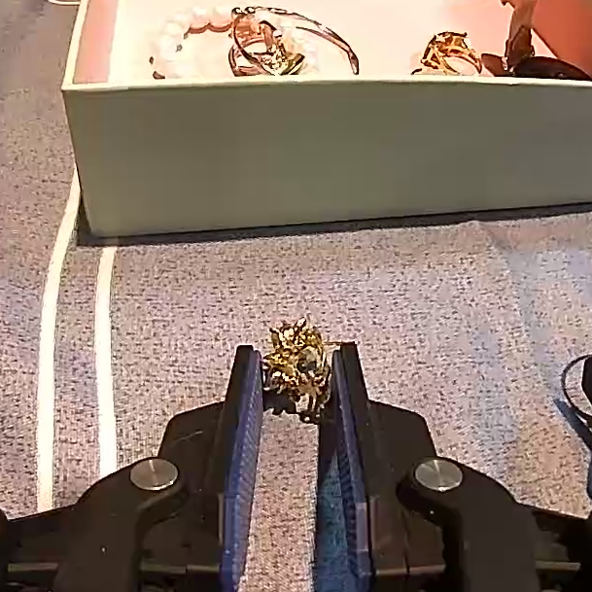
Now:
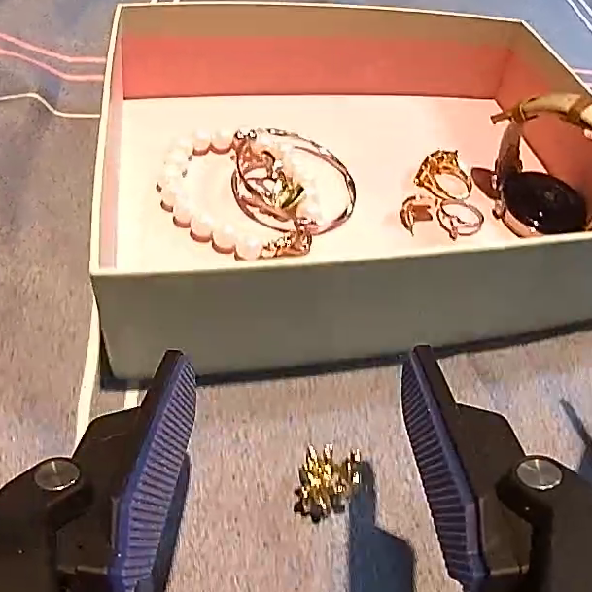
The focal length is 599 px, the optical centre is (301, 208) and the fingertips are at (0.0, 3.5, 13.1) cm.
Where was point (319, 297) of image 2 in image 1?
[315, 130]
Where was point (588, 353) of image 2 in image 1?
out of view
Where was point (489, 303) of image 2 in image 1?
[503, 159]
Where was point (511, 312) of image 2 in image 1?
[527, 182]
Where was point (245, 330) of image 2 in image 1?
[234, 169]
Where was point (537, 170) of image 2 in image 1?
[548, 56]
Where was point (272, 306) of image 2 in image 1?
[263, 138]
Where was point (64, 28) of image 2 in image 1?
out of view
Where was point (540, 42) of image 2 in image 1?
out of view
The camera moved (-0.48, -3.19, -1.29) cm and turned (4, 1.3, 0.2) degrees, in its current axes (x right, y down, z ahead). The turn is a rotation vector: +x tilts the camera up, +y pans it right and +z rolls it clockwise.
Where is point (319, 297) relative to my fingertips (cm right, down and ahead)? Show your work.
In image 1: (315, 130)
Lens distortion: small
Corrected for the turn = (315, 130) rotated by (-4, -1.3, -0.2) degrees = (301, 172)
Parallax in y = 172 - 297 = -125 px
Pixels from centre = 172 - 208 = -36 px
Depth = (focal length * move down - pixels from centre * move ahead) / parallax = (599 * (-3.19) - (-36) * (-1.29)) / (-125) = (-1910.81 - 46.44) / (-125) = -1957.25 / (-125) = 15.7 cm
Right of the camera = (x - centre x) * depth / focal length = (319 - 301) * 15.7 / 599 = 0.5 cm
Down from the camera = (y - centre y) * depth / focal length = (297 - 208) * 15.7 / 599 = 2.3 cm
Offset = (right, down, depth) - fingertips = (0.5, 2.3, 15.7) - (0.0, 3.5, 13.1) = (0.5, -1.2, 2.6) cm
Between the fingers? no
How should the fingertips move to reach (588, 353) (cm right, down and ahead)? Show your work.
In image 1: out of view, so can't triangulate
Depth by eye ≈ 19.0 cm
Right of the camera ≈ 10.1 cm
Down from the camera ≈ 5.1 cm
Offset = (right, down, depth) - fingertips = (10.1, 5.1, 19.0) - (0.0, 3.5, 13.1) = (10.1, 1.6, 5.9) cm
Between the fingers? no
